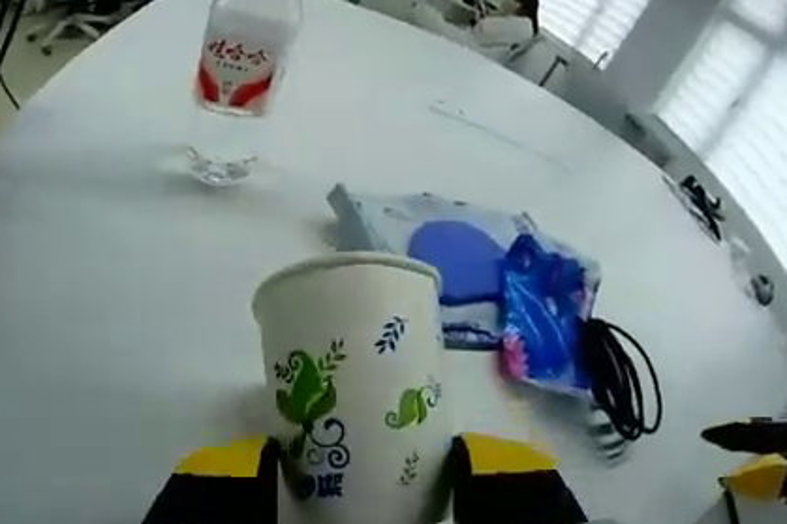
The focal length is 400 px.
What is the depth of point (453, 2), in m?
2.696
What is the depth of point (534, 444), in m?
0.222
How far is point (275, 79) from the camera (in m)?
0.212
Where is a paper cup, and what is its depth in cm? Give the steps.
Pixel: (348, 322)
Endpoints: (275, 403), (440, 388)
Apparent size = √((440 - 275)² + (403 - 388)²) = 166 px
True size ≈ 4.8 cm
Distance from the camera = focal length × true size / apparent size = 400 × 4.8 / 166 = 11.6 cm
